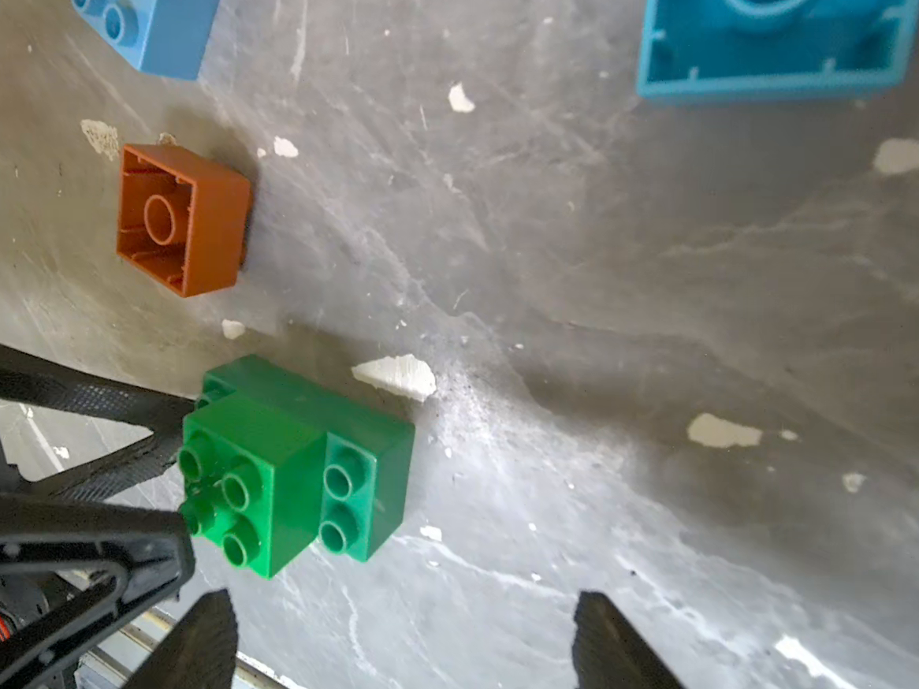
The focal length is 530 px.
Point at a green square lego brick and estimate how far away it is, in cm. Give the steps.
Location: (252, 456)
Endpoints: (183, 479), (322, 495)
Apparent size = sqrt((322 - 183)^2 + (495 - 479)^2) = 140 px
True size: about 3.5 cm
Depth = focal length * true size / apparent size = 530 * 3.5 / 140 = 13.2 cm
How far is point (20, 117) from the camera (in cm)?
21.5
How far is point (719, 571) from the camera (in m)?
0.114
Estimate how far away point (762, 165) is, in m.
0.097
